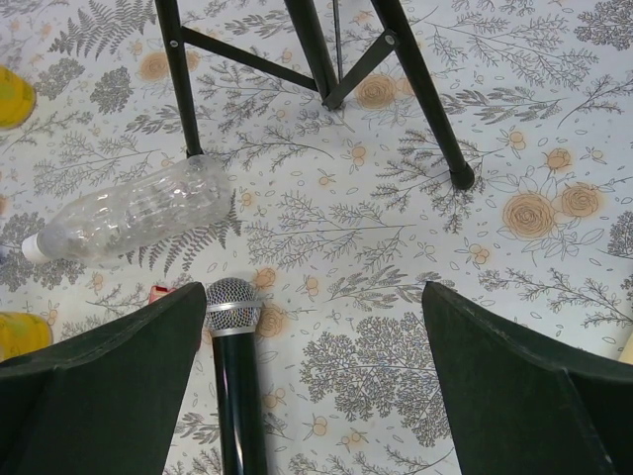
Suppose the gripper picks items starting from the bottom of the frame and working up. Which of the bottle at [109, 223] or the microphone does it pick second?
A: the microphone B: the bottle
B
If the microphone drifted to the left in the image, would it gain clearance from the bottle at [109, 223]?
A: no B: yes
A
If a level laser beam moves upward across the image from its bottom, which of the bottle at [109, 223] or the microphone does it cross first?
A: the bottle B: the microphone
B
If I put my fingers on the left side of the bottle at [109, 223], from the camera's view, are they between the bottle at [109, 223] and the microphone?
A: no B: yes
A
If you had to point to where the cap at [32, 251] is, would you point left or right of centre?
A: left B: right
A
